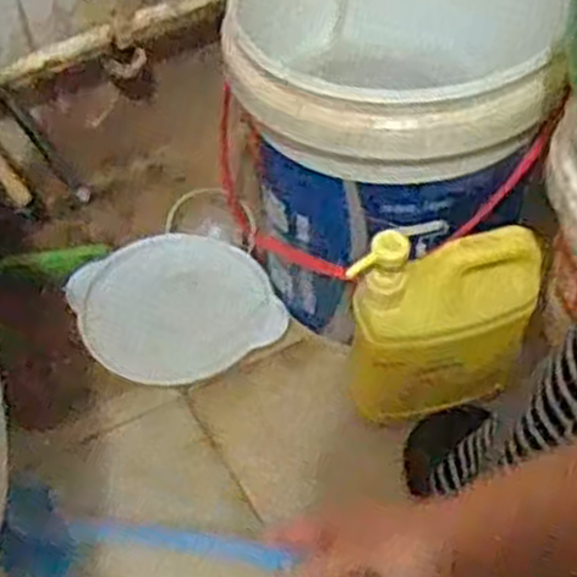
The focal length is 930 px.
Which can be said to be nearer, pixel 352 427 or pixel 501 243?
pixel 501 243

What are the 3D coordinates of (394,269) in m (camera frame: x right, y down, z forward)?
(0.084, -0.015, 0.757)

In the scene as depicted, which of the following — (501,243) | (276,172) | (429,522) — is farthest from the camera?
(276,172)

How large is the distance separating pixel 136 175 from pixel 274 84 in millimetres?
464

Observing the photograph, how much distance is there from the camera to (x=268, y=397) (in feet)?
3.130

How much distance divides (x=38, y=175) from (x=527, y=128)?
0.609 metres

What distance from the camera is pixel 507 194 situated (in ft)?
2.690

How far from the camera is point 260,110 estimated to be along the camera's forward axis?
780 mm

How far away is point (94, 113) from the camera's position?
44.62 inches

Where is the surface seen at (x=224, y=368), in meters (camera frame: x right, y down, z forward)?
(-0.067, 0.084, 0.974)

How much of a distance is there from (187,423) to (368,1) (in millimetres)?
448

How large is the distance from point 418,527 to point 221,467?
1.581 feet

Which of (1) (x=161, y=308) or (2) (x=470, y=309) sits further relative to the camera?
(1) (x=161, y=308)

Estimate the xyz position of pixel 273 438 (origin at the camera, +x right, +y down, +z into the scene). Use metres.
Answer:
(-0.015, 0.150, 0.929)

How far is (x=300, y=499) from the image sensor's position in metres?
0.886

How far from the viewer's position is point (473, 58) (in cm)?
94.9

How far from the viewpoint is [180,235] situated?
3.501ft

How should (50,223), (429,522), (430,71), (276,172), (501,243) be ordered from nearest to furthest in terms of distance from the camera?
(429,522) → (501,243) → (276,172) → (430,71) → (50,223)

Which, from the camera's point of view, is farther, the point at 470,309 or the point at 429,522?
the point at 470,309

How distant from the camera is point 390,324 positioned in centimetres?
78.4

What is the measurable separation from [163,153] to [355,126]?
1.684 feet

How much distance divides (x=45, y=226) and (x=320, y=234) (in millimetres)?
407

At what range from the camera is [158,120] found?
118.7cm
